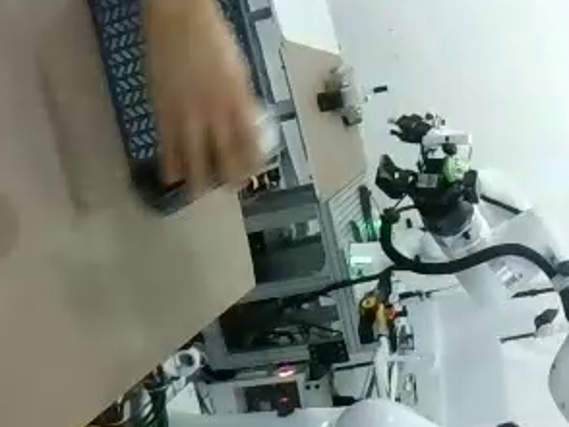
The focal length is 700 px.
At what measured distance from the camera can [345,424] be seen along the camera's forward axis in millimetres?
904

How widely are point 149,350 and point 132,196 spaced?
0.609ft

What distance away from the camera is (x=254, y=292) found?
9.688 feet

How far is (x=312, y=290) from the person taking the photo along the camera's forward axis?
2.80 meters

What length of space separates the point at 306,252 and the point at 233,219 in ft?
6.54

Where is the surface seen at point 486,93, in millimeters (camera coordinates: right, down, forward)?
(1257, -769, 4225)

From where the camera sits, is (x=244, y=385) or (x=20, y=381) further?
(x=244, y=385)

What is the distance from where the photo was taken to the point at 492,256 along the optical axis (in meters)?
1.02

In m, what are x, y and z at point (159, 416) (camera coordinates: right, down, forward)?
(-0.183, 0.300, 0.994)

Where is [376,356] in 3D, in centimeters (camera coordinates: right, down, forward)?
(37.3, 55.7, 272.9)

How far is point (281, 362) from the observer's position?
296.4 centimetres

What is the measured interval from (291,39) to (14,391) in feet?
7.36

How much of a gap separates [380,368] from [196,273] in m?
1.85

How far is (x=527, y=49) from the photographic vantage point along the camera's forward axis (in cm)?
411.4

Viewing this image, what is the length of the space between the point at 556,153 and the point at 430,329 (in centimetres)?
205.6

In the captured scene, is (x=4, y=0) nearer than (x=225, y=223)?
Yes

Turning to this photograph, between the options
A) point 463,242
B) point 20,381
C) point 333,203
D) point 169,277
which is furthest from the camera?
point 333,203

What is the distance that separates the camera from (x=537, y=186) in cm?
424.5

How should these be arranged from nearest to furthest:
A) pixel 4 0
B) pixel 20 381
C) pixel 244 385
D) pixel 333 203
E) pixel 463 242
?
pixel 20 381 → pixel 4 0 → pixel 463 242 → pixel 333 203 → pixel 244 385

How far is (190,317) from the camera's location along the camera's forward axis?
2.987 ft

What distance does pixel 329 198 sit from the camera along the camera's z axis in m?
2.70

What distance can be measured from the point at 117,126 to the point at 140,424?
43.8 centimetres

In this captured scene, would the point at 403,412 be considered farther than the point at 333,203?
No
